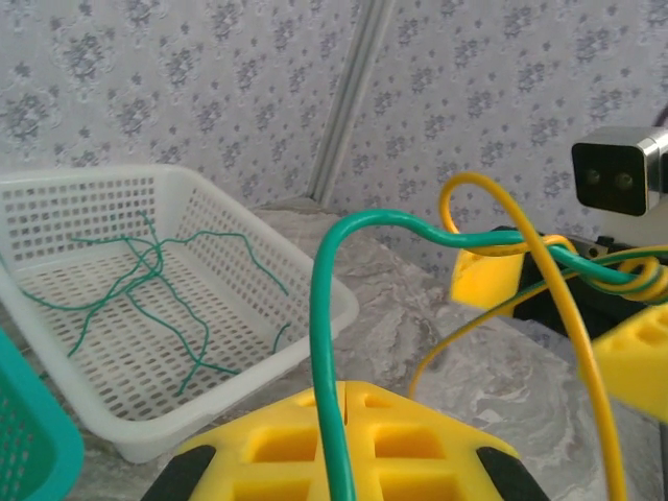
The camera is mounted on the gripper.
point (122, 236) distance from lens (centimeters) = 53
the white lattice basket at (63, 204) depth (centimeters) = 46
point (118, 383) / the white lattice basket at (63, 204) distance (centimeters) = 22
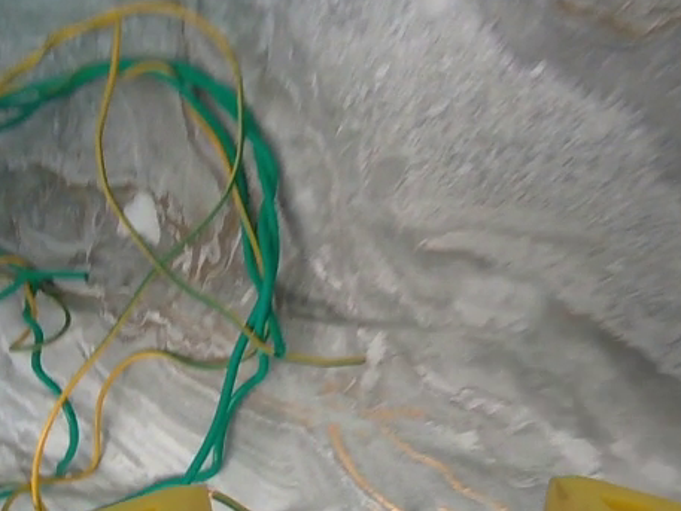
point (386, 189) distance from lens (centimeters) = 17
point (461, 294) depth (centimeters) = 16
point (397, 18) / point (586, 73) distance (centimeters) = 6
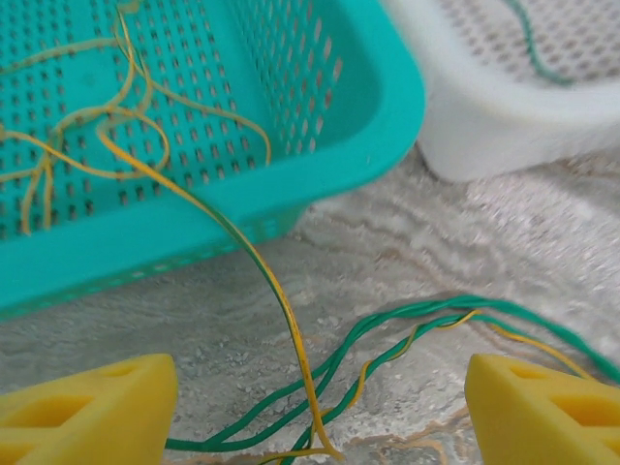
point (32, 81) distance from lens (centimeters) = 24
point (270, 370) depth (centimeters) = 17
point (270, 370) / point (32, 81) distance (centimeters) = 23
